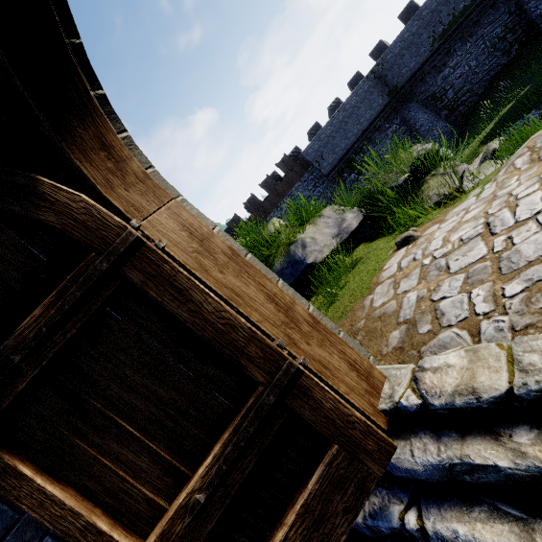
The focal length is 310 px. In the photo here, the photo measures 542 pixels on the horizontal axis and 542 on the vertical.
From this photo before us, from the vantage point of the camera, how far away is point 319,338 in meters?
2.33

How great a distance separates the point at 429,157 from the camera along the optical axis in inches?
243

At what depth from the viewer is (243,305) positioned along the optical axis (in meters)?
2.10

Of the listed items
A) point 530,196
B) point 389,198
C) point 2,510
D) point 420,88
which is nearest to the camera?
point 2,510

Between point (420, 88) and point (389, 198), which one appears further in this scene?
point (420, 88)

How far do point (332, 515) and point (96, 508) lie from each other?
1276mm

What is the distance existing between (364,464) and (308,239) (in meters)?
4.33

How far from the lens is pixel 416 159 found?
19.9ft

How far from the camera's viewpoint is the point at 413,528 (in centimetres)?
190

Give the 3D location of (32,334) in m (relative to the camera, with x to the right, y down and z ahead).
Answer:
(-1.21, 0.32, 1.52)

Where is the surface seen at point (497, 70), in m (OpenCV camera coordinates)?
(15.17, -13.54, 20.84)

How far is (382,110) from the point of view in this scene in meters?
23.4

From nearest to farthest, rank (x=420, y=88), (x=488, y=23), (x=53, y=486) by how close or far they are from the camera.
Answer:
(x=53, y=486), (x=488, y=23), (x=420, y=88)

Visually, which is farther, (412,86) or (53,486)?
(412,86)

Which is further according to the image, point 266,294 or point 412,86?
point 412,86

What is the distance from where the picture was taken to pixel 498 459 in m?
1.69

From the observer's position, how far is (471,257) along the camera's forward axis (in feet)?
9.02

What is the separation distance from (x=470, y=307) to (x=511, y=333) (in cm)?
37

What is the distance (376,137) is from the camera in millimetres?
24047

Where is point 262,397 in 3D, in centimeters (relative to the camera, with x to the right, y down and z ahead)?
(-5, 72, 178)

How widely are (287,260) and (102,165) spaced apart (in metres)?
4.06

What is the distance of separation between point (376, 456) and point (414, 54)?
89.2 feet

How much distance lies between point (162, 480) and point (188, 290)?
3.37ft
